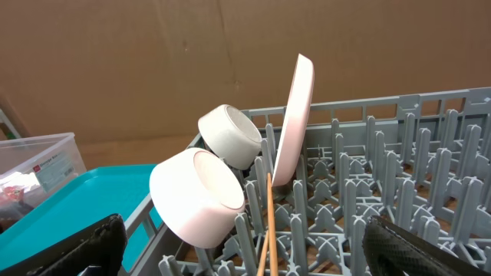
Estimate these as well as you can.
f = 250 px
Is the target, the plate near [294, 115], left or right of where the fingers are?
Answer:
Pretty sure it's right.
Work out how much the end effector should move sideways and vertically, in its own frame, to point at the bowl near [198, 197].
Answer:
Aligning the claw with the bowl near [198, 197] in the tool frame takes 45 mm left and 84 mm down.
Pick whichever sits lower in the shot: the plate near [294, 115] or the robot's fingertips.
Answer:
The robot's fingertips are lower in the shot.
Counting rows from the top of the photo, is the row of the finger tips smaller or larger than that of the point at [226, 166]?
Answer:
The row number is larger for the finger tips.
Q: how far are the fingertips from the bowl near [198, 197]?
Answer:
About 158 mm from the bowl.
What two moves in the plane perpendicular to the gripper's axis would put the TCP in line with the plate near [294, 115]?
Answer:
Move the gripper 54 mm right and 20 mm down.
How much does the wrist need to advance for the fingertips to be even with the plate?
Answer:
Around 186 mm to go.
